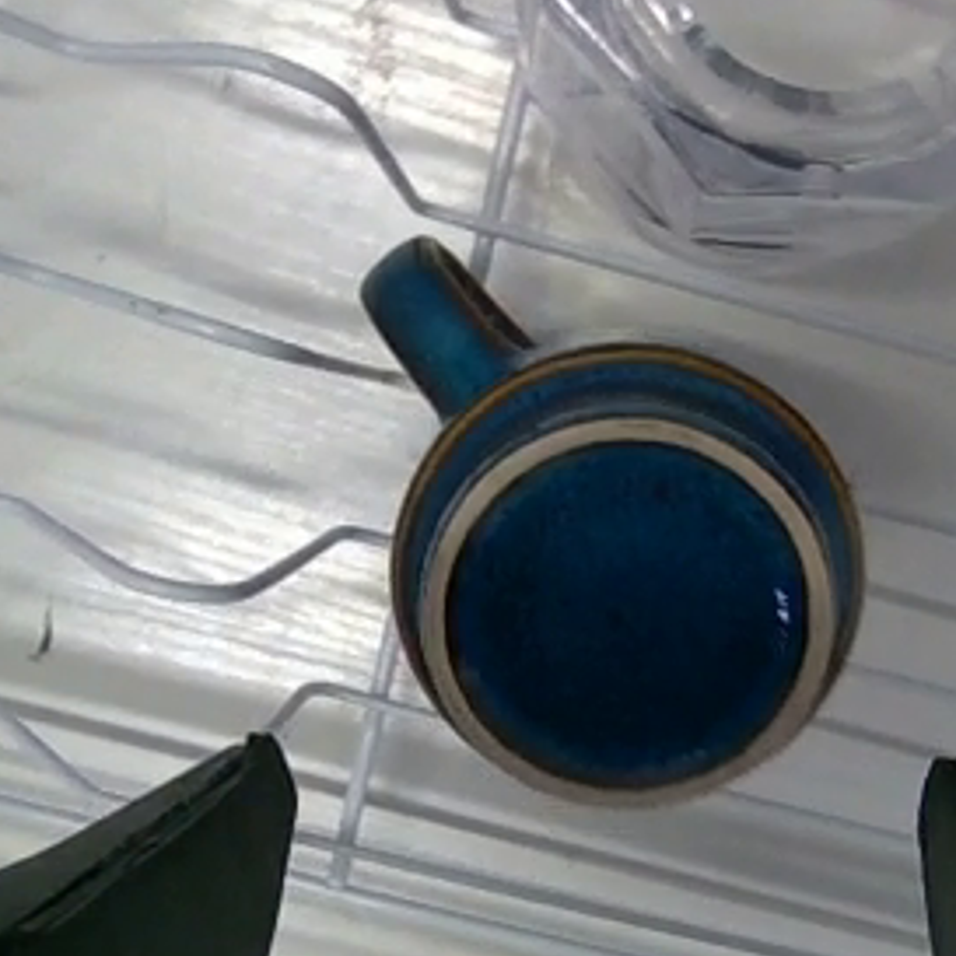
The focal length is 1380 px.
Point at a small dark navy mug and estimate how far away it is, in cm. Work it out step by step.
Pixel: (628, 558)
Endpoints: (487, 755), (657, 348)
Span in pixels = sqrt((657 - 487)**2 + (755 - 348)**2) = 441 px
Actual span ~ 5.5 cm
Distance = focal length * actual span / span in pixels = 1380 * 5.5 / 441 = 17.2 cm
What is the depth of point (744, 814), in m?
0.291
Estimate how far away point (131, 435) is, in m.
0.270
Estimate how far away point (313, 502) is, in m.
0.273
